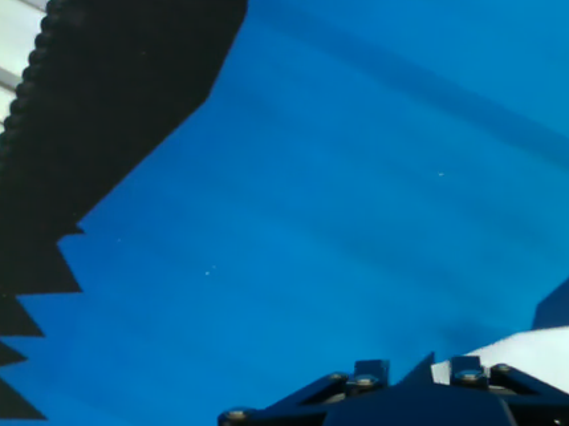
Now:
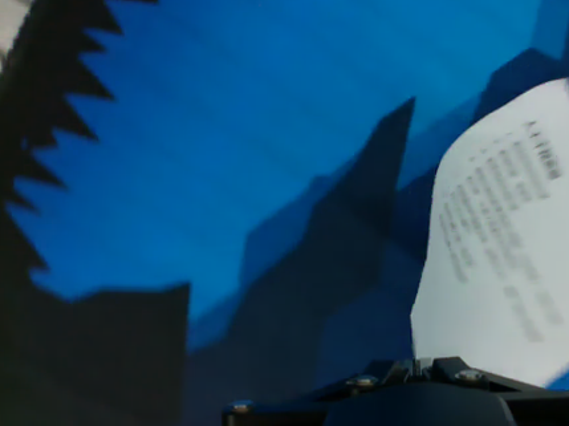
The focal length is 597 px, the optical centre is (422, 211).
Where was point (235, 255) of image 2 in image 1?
out of view
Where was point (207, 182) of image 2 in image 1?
out of view
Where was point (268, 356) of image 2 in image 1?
out of view
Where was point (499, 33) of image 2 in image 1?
[540, 251]
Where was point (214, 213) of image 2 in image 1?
out of view
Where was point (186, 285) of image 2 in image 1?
out of view
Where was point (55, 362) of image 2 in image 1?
out of view
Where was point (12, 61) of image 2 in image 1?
out of view
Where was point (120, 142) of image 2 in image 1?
out of view
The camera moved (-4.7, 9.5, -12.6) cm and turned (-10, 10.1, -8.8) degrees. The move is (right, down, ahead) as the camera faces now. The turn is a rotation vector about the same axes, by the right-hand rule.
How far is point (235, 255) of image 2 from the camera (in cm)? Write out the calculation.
In image 1: out of view, so can't triangulate
Estimated depth ≈ 44.1 cm
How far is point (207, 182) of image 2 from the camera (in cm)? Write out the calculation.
In image 1: out of view, so can't triangulate
Estimated depth ≈ 42.1 cm
